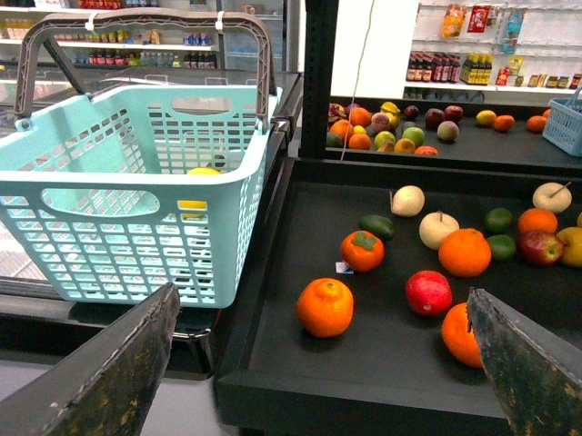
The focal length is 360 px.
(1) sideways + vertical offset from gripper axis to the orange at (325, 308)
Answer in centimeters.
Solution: right: 4.3, then down: 30.7
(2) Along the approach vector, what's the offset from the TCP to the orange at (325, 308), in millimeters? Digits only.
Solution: 321
